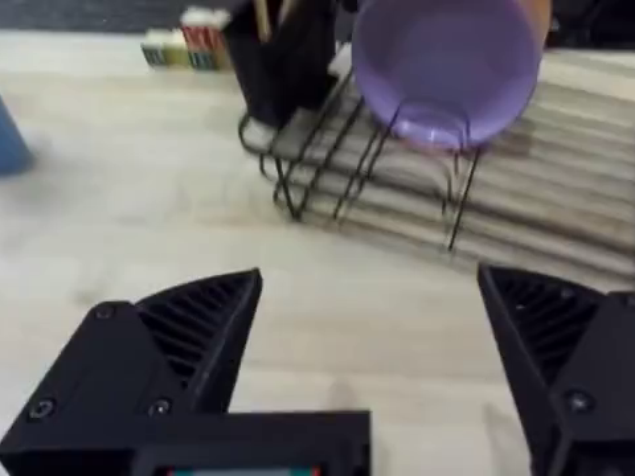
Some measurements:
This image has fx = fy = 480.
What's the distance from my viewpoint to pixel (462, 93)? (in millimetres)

about 467 mm

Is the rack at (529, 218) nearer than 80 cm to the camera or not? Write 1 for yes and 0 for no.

1

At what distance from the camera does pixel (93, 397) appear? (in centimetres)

about 12 cm

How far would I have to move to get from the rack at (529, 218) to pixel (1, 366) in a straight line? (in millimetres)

about 468 mm

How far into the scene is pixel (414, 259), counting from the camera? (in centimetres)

about 43 cm

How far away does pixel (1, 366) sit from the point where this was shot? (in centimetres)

about 41 cm

